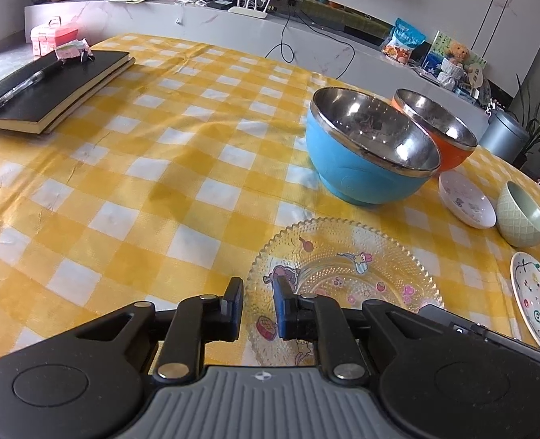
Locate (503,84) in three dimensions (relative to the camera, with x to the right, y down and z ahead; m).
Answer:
(1.601, -0.897, 1.419)

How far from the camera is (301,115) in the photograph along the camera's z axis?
0.371 meters

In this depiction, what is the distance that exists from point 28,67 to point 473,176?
2.312ft

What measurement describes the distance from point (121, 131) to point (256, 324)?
9.01 inches

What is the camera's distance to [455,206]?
0.302 metres

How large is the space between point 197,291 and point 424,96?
0.399 m

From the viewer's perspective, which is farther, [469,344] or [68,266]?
[68,266]

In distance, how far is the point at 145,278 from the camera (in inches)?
6.83

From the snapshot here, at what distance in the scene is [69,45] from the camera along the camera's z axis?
1.093 feet

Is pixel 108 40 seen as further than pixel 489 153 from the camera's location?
No

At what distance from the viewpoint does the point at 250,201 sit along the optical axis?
0.242m

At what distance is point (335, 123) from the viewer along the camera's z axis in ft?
0.894

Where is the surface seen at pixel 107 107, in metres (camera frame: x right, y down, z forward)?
(-0.183, -0.126, 0.287)

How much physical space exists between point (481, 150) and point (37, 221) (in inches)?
29.46

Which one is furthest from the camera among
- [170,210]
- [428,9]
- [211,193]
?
[428,9]

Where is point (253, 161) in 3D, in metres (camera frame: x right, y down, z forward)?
(-0.015, -0.055, 0.280)

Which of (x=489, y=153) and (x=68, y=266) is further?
(x=489, y=153)

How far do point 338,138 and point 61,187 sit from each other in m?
0.222

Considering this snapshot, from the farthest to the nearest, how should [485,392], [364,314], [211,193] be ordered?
1. [211,193]
2. [364,314]
3. [485,392]

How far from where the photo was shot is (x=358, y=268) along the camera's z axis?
21.7 centimetres

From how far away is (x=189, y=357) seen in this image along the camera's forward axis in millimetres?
65

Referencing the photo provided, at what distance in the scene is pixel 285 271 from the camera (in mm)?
190
